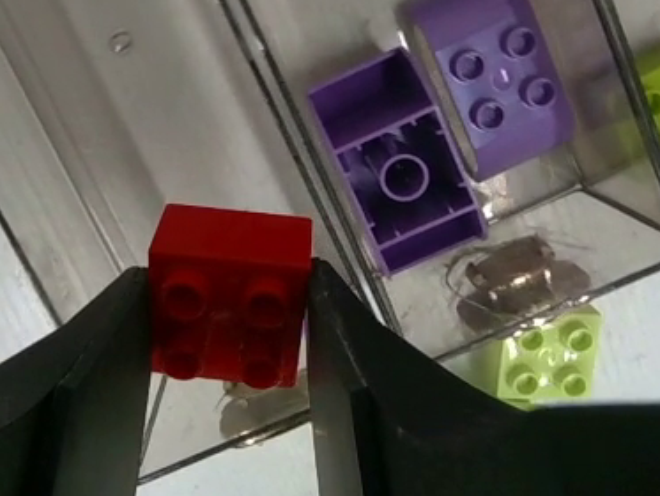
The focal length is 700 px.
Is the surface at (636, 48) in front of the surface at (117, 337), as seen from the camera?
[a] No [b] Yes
a
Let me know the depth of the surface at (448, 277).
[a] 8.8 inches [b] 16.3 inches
a
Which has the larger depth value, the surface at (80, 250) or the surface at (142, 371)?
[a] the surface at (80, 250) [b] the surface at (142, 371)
a
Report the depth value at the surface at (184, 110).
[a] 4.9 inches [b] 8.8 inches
b
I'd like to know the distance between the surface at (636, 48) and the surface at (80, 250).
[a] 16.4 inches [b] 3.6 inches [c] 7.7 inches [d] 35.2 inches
c
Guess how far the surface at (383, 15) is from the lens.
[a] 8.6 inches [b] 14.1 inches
a
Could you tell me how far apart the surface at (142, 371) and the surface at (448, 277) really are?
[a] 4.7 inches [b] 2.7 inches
a
